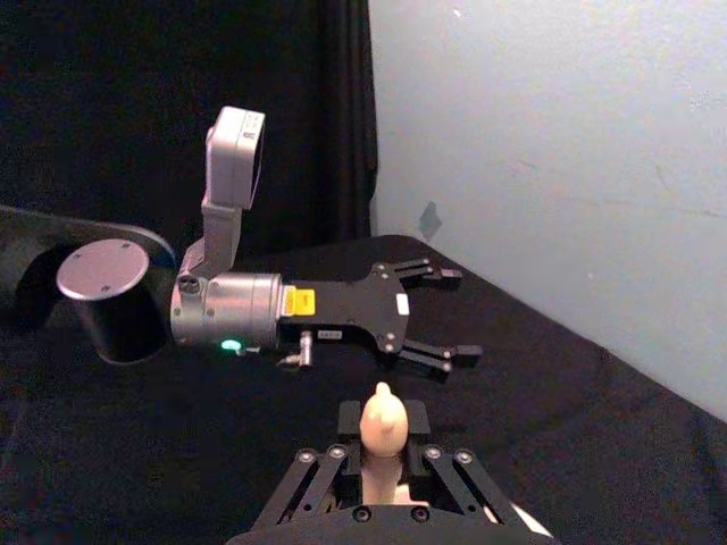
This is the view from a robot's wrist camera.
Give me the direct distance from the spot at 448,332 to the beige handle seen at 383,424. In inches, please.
16.8 inches
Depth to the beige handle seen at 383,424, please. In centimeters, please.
13.8 centimeters
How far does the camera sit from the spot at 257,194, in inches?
35.1 inches
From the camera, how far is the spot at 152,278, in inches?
12.1 inches
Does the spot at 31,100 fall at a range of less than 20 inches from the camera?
no
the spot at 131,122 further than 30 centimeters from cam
yes
